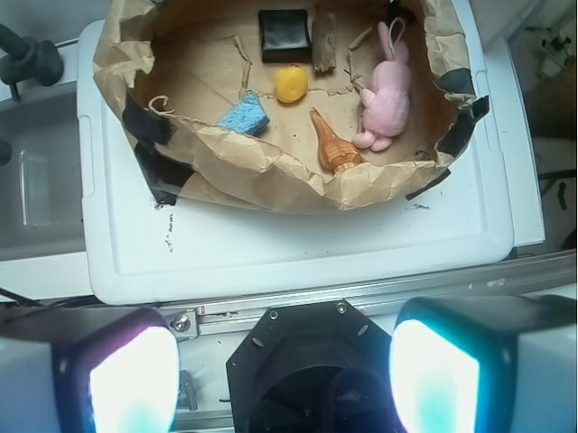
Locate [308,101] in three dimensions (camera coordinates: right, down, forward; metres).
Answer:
(0.033, -0.118, 0.292)

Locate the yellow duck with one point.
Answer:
(291,85)

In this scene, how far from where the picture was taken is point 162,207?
0.999 feet

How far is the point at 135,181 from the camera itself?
305 mm

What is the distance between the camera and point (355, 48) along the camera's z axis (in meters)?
0.293

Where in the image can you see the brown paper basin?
[298,185]

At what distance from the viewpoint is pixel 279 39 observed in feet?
0.932

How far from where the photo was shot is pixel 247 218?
0.303 meters

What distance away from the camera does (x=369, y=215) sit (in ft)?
0.996

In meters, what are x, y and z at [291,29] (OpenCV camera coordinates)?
(0.016, -0.189, 0.285)

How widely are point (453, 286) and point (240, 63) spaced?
1.033ft

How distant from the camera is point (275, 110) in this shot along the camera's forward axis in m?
0.292

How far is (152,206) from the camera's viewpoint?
304 mm
